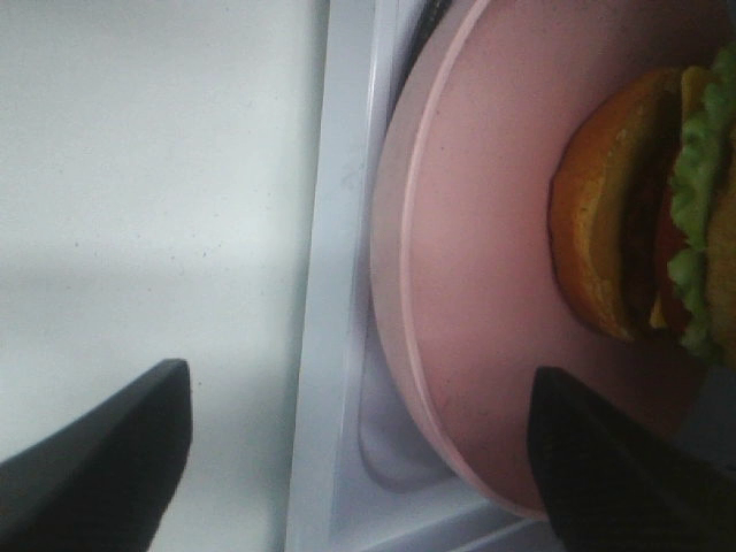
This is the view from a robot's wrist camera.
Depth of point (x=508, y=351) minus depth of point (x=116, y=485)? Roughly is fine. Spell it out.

One hundred twenty millimetres

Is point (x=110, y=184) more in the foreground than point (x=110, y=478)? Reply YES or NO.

NO

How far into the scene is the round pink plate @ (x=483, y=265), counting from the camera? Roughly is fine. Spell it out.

One hundred ninety-two millimetres

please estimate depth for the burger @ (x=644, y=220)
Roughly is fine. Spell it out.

One hundred eighty-eight millimetres

